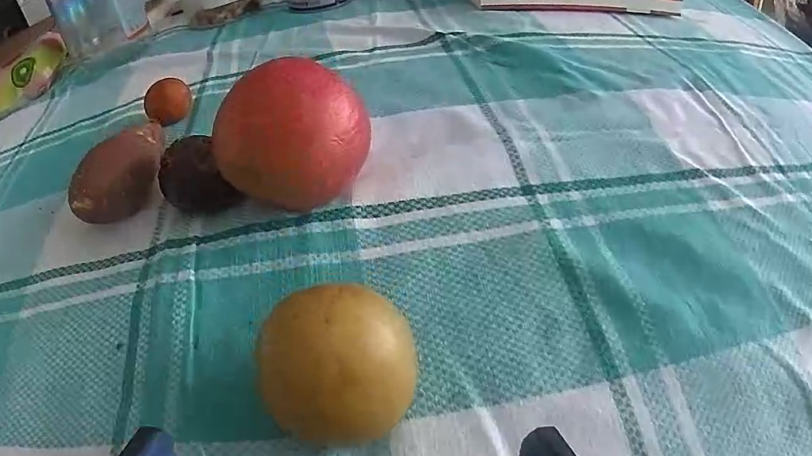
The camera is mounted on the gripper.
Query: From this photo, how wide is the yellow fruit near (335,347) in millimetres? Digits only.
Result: 44
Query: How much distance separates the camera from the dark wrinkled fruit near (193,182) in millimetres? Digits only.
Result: 218
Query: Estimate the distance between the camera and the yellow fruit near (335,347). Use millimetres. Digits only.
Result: 127
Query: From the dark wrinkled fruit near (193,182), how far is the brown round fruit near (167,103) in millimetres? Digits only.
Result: 105
